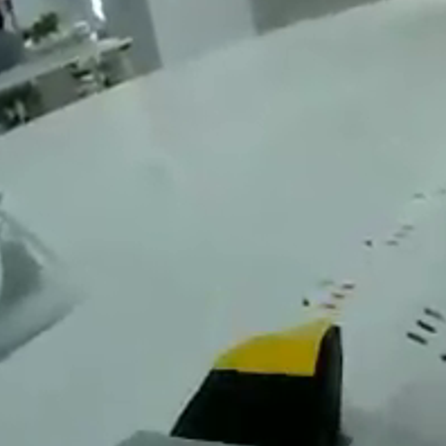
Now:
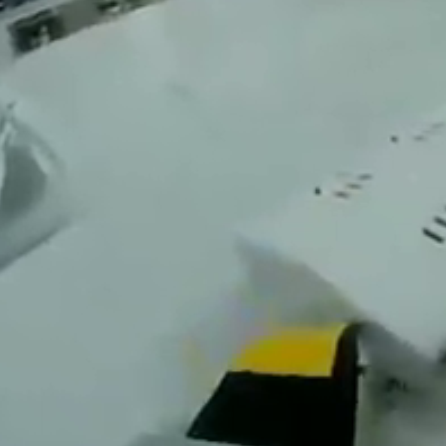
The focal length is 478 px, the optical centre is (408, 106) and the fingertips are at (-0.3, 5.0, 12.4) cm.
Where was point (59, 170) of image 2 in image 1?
[54, 262]
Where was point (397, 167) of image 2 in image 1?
[375, 273]
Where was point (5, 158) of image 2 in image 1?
[1, 254]
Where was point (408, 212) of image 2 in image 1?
[392, 317]
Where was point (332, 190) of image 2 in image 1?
[319, 301]
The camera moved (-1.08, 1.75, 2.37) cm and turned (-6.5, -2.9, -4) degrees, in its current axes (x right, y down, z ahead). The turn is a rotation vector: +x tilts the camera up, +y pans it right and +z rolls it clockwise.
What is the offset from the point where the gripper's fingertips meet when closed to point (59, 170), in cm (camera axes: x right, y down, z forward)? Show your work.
Same point in image 1: (54, 262)
Lens distortion: too large to triangulate
Estimated depth ≈ 25.4 cm
Right of the camera ≈ -23.3 cm
Down from the camera ≈ 4.2 cm
Offset = (right, down, depth) − fingertips = (-23.3, 4.2, 25.4) − (-0.3, 5.0, 12.4) = (-23.0, -0.8, 13.0) cm
Would the fingertips close on that exact spot? no
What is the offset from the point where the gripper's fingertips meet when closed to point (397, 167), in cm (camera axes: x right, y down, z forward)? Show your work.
Same point in image 1: (375, 273)
Lens distortion: too large to triangulate
Estimated depth ≈ 16.2 cm
Right of the camera = (x − centre x) × depth ÷ focal length = (397 − 408) × 16.2 ÷ 478 = -0.4 cm
Down from the camera = (y − centre y) × depth ÷ focal length = (167 − 106) × 16.2 ÷ 478 = 2.1 cm
Offset = (right, down, depth) − fingertips = (-0.4, 2.1, 16.2) − (-0.3, 5.0, 12.4) = (-0.1, -2.9, 3.8) cm
Would the fingertips close on that exact spot? no
